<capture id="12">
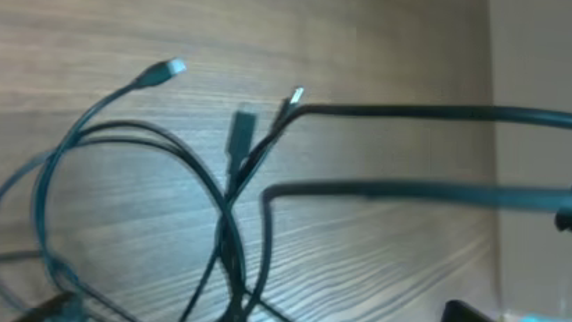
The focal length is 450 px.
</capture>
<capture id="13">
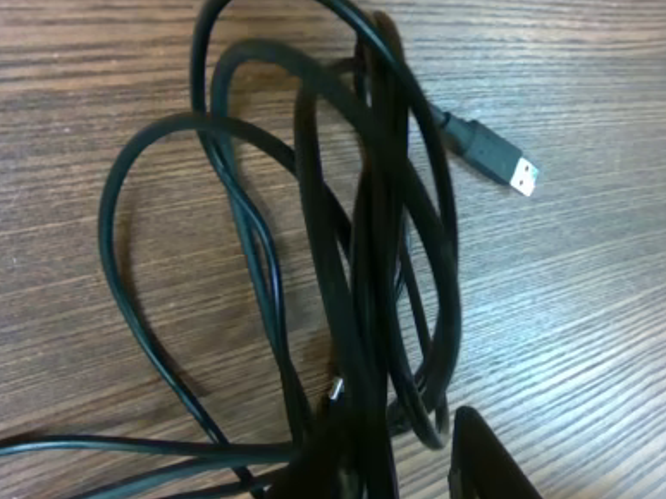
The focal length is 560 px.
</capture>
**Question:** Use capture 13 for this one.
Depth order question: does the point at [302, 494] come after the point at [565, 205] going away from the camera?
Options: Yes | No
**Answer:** No

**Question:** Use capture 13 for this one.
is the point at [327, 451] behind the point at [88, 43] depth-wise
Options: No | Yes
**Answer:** No

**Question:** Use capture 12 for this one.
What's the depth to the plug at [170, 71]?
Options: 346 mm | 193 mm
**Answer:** 346 mm

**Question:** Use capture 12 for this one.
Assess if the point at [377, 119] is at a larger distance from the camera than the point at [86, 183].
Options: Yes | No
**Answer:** Yes

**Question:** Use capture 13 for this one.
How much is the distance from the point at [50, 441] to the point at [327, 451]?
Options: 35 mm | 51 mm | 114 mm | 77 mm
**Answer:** 114 mm

